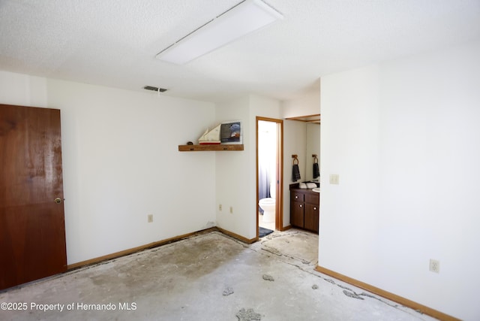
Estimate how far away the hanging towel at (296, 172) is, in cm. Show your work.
Edge pixels: (296, 164), (296, 181)
Real size ≈ 32.3 cm
Size in pixels = 181 - 164 = 17 px
Focal length ≈ 230 px
Distance from the camera = focal length * real size / size in pixels = 230 * 32.3 / 17 = 437.0 cm
